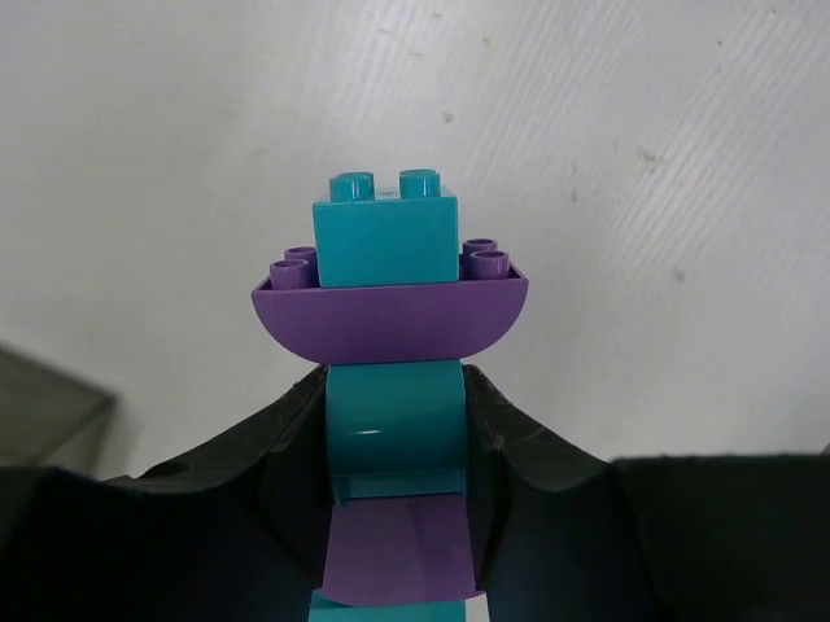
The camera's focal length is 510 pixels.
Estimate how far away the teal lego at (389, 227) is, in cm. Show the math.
True span ≈ 3.1 cm
Endpoints: (315, 231), (457, 225)
Span in the image = √((457 - 315)² + (231 - 225)²) = 142 px
Distance = focal length × true span / span in the image = 510 × 3.1 / 142 = 11.1 cm
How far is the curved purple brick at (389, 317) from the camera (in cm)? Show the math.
True span ≈ 5.9 cm
Endpoints: (265, 325), (520, 310)
Span in the image = √((520 - 265)² + (325 - 310)²) = 255 px
Distance = focal length × true span / span in the image = 510 × 5.9 / 255 = 11.8 cm
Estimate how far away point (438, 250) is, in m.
0.112
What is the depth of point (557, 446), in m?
0.084
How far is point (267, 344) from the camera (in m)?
0.250
